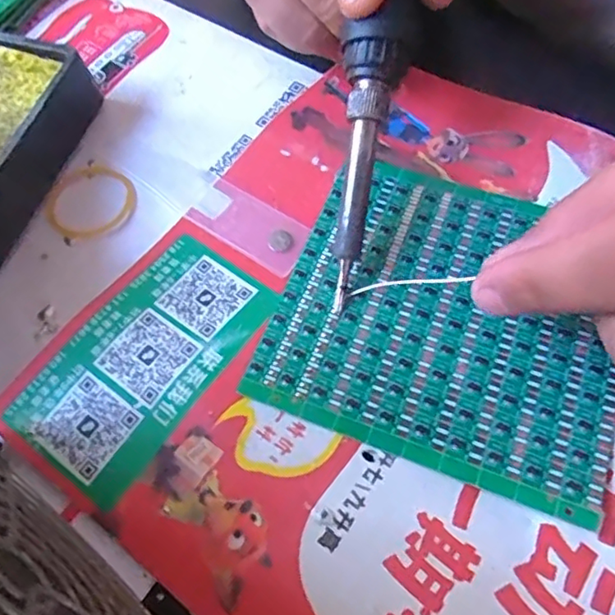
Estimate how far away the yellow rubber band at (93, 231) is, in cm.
21.3
